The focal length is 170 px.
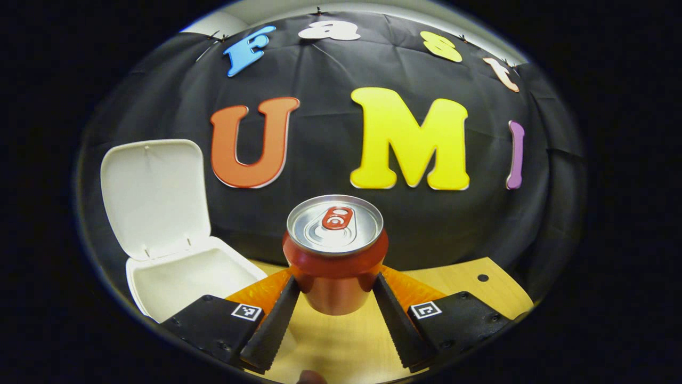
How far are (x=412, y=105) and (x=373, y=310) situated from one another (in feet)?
2.10

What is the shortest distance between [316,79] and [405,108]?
0.897 feet

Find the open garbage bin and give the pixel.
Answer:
[176,272]

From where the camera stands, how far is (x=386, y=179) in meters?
0.41

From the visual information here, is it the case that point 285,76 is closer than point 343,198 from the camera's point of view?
No

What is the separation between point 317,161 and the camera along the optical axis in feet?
1.40

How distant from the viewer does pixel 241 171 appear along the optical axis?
43.5 centimetres

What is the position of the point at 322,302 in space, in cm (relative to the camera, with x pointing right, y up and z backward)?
(-1.3, -8.7, -10.1)

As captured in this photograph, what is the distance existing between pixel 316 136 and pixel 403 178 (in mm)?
256

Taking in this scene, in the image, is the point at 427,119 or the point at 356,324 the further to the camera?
the point at 427,119

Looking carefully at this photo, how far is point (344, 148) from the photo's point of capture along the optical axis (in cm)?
41.1

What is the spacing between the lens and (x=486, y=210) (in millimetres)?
411

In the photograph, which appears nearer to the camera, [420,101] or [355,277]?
[355,277]

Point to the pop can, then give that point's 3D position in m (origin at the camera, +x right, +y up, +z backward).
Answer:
[335, 251], at (-0.002, -0.028, -0.074)

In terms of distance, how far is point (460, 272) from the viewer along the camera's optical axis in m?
0.46

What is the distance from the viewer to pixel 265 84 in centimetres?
39.5

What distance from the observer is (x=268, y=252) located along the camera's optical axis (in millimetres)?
506

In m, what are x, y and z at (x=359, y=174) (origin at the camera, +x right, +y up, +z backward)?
(0.048, 0.063, -0.418)

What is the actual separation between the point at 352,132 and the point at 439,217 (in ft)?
1.17
